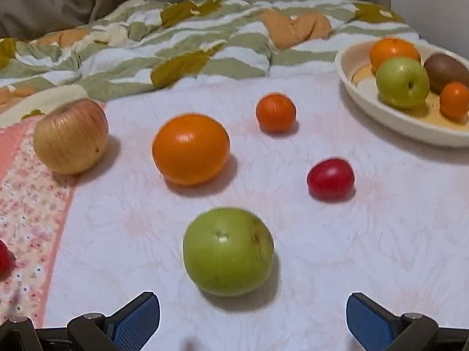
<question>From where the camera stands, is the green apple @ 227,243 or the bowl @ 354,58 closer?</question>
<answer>The closer one is the green apple.</answer>
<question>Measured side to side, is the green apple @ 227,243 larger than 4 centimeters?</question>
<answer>yes</answer>
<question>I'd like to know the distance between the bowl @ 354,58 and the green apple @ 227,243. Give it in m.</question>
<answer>approx 0.293 meters</answer>
